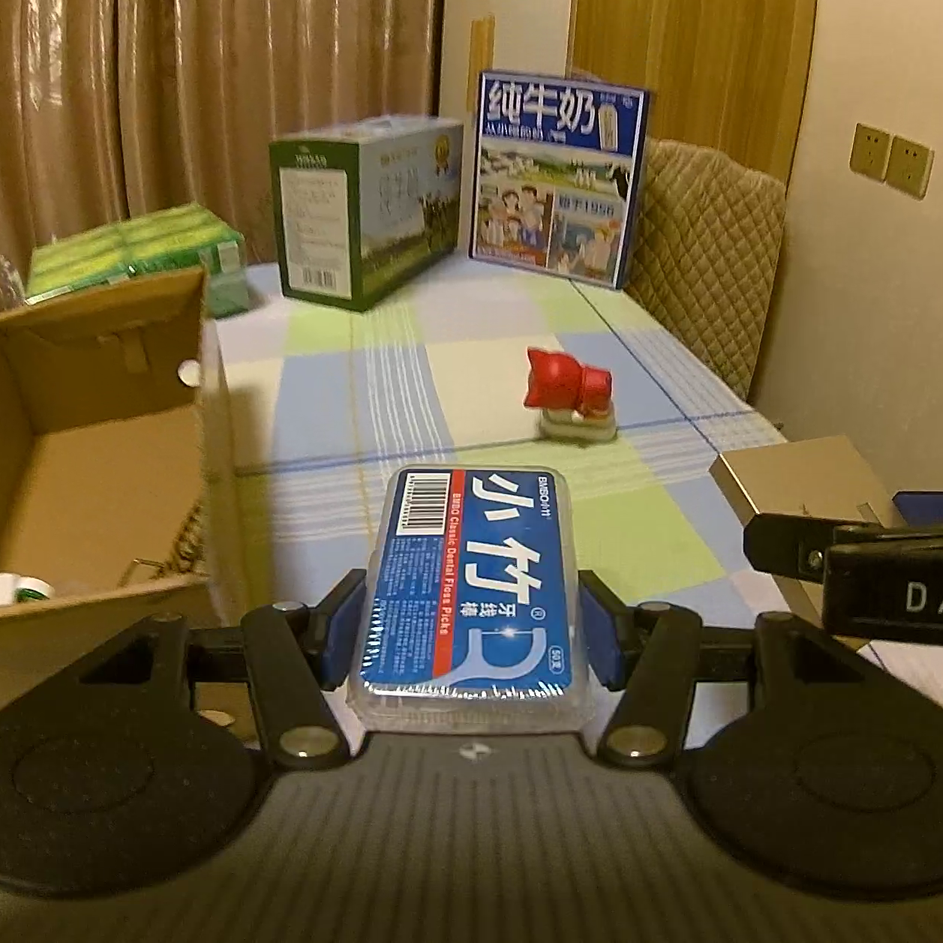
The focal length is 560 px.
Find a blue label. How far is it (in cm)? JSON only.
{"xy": [469, 605], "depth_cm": 12.8}
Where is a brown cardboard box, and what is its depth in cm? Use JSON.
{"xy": [52, 457], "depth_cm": 39.4}
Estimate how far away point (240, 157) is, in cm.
132.7
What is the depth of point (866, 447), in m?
0.84
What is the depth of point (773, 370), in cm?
104.7
